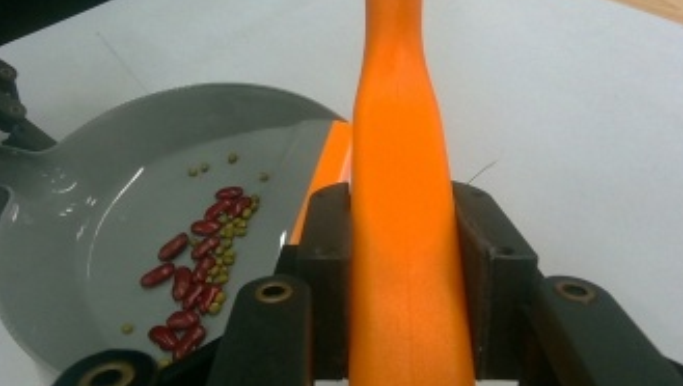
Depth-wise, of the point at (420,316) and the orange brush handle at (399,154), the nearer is the point at (420,316).
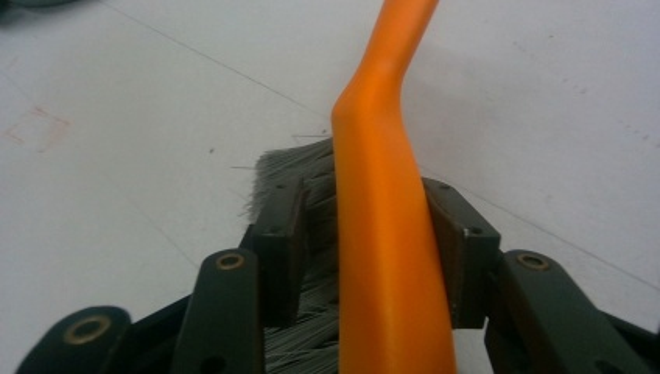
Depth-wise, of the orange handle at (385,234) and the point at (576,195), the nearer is the orange handle at (385,234).
